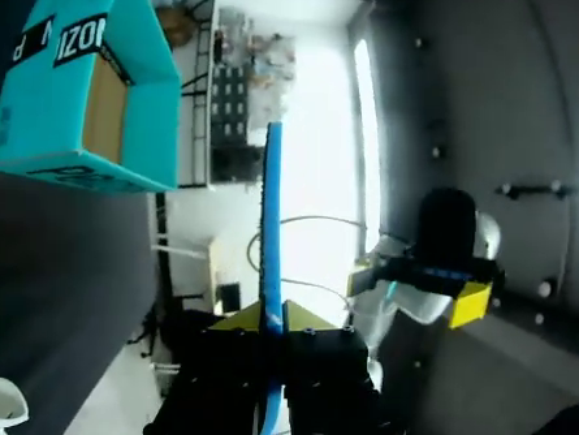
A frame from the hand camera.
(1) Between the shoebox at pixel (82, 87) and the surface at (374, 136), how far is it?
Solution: 302.7 cm.
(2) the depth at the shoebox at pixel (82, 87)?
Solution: 18.3 cm.
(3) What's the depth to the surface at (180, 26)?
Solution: 234.8 cm.
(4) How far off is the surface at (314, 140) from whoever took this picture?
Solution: 315.1 cm.
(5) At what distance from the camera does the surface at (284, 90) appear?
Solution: 302.5 cm.
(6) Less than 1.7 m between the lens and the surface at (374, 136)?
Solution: No.
